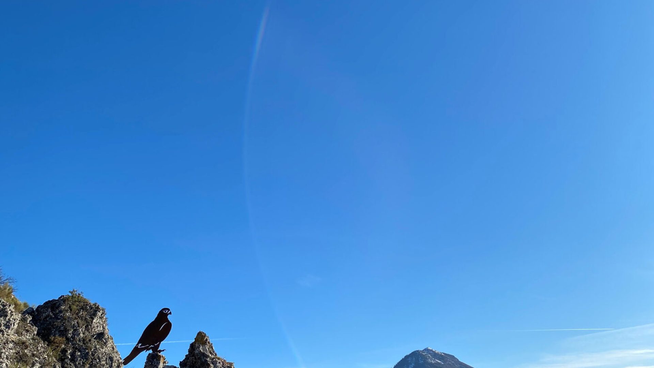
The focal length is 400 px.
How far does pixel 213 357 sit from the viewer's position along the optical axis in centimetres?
2580

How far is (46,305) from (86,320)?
7.53ft

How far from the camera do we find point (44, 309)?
74.6ft

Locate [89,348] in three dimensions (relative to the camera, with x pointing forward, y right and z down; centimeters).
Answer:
(2288, -1349, 930)

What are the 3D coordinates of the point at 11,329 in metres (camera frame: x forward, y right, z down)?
(18.95, -14.81, 6.84)

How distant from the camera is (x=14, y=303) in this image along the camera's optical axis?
27016mm

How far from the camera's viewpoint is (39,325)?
2197cm

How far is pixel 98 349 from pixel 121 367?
202 centimetres

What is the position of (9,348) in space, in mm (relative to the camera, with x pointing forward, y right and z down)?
(18406, -14510, 7485)

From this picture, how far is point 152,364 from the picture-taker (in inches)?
984

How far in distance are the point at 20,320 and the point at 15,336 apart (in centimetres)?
170

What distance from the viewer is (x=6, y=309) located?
746 inches

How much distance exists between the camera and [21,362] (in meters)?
18.8

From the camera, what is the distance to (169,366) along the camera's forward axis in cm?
2539

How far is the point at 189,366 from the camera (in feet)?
83.1

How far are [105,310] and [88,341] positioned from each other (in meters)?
2.42
